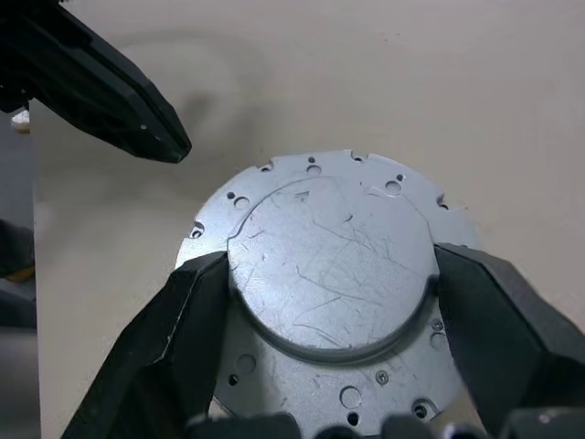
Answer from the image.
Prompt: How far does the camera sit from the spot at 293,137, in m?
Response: I'd estimate 0.189 m.

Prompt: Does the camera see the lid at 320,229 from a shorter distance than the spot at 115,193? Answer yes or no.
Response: yes

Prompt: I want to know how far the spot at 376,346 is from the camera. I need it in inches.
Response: It's about 3.4 in away.

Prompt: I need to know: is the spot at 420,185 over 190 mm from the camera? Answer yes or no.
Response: no

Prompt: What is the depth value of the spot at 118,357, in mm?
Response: It's about 61 mm away.

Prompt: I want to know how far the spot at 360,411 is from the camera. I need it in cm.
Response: The spot at 360,411 sits about 8.2 cm away.

